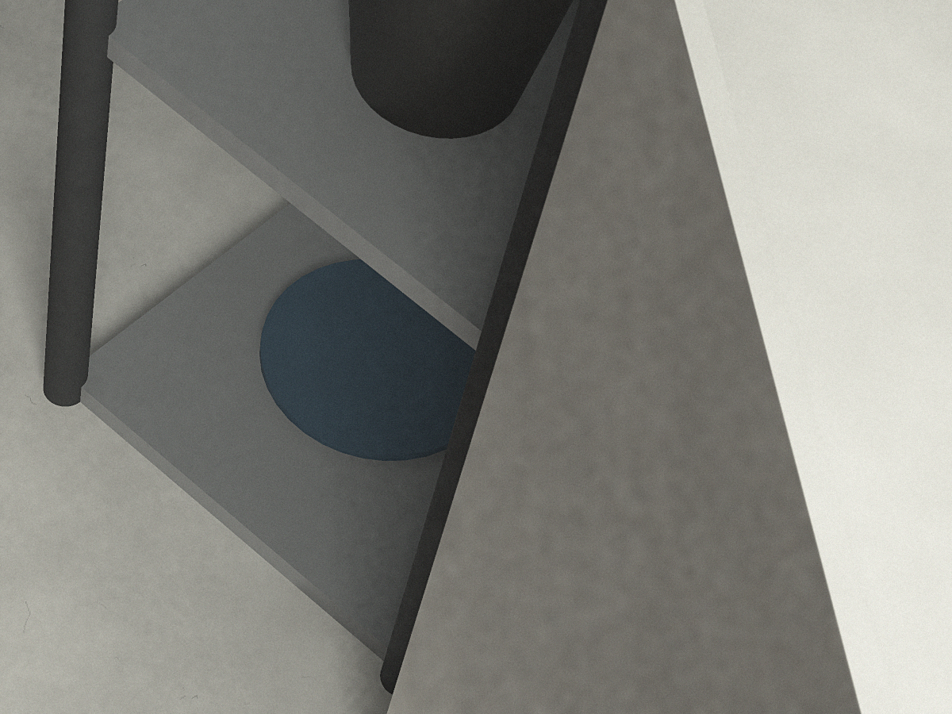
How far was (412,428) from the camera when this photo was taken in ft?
3.311

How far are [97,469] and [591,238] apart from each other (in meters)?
0.456

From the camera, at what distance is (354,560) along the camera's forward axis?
0.972 metres

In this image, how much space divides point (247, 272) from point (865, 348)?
60.8cm

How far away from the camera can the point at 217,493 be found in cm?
97.9

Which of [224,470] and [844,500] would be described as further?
[224,470]

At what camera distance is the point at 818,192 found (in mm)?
486

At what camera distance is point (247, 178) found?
1.091m

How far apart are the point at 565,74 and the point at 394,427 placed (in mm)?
357

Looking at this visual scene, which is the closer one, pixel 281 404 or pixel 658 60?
pixel 658 60

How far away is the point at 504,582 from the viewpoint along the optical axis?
66.7 centimetres

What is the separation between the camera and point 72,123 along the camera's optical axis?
2.833 ft

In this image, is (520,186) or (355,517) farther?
(355,517)

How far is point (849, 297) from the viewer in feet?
1.546

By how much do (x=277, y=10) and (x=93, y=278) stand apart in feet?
0.493

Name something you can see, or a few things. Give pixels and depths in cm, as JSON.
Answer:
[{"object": "coaster", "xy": [363, 365], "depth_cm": 102.4}]

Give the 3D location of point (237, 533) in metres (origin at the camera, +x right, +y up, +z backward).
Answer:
(-0.096, -0.071, -0.980)

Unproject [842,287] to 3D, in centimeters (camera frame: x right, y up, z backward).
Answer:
(7.1, 1.3, -47.2)
